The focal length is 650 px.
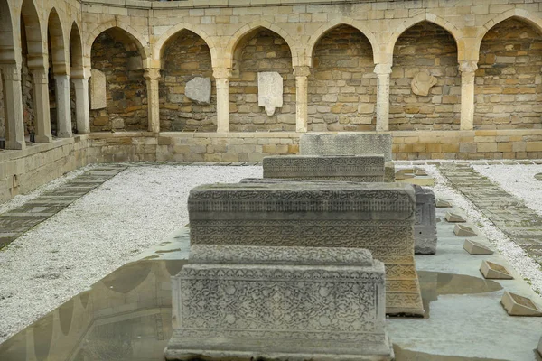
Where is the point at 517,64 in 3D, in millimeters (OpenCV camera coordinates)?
(5433, -2562, 14422)

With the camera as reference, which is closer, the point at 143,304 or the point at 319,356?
the point at 319,356

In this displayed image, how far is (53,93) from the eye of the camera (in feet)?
46.9

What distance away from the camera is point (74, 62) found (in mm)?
13586

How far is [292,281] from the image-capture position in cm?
326

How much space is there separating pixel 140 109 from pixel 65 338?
40.2ft

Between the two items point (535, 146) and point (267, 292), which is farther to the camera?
point (535, 146)

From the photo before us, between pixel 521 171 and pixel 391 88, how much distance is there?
4093 millimetres

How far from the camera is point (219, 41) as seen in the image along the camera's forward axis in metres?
14.3

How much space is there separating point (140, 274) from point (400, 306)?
2180 mm

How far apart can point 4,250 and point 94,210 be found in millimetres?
2365

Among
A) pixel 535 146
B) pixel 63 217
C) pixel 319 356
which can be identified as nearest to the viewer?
pixel 319 356

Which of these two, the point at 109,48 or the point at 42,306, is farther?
the point at 109,48

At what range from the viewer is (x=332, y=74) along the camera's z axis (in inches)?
593

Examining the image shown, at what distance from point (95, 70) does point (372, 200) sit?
12268mm

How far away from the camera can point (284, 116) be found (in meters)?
15.3

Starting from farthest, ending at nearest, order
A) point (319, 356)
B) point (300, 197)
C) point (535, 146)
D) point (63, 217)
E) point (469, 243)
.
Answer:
point (535, 146) → point (63, 217) → point (469, 243) → point (300, 197) → point (319, 356)

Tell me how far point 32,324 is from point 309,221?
1.84m

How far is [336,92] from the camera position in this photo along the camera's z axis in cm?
1512

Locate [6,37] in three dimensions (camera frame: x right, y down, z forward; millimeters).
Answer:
(-3964, -2148, 9805)

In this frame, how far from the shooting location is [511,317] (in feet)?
13.1

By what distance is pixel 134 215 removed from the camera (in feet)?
28.4

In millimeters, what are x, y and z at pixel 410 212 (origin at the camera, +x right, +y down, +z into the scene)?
(857, 197, 4012)
